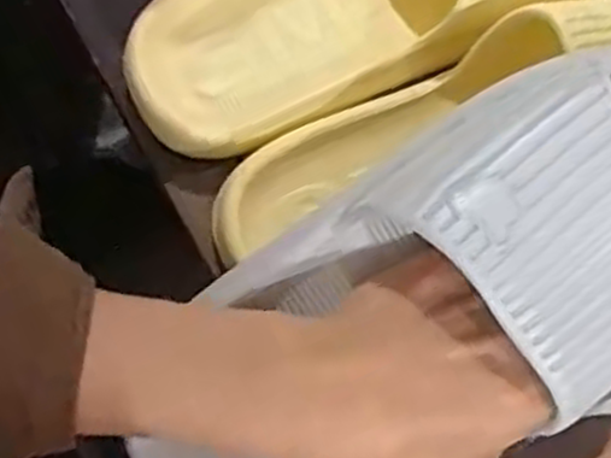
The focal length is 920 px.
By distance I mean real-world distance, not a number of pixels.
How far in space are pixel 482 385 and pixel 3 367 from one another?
0.165 metres

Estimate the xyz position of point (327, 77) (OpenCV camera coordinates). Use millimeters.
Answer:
(9, -66, 400)

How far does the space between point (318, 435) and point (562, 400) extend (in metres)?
0.084

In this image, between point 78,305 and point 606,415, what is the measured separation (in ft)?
0.634

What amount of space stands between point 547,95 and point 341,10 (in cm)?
12.0

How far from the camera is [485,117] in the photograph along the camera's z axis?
1.108 ft

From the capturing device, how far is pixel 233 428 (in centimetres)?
32.2

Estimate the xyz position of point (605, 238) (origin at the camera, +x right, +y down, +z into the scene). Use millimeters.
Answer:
(103, 3, 325)

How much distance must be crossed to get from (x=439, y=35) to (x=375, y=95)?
0.038 meters

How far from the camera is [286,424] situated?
32.2 cm

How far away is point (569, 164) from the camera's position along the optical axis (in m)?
0.323

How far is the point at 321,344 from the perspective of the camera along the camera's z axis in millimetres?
327

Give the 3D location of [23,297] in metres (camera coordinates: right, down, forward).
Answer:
(-0.096, 0.023, 0.315)

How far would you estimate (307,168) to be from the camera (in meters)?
0.400

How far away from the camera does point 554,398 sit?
0.326m

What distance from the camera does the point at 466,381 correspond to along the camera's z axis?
0.327 metres

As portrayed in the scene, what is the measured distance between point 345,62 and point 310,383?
15.2cm

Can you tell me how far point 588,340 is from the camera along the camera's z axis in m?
0.324
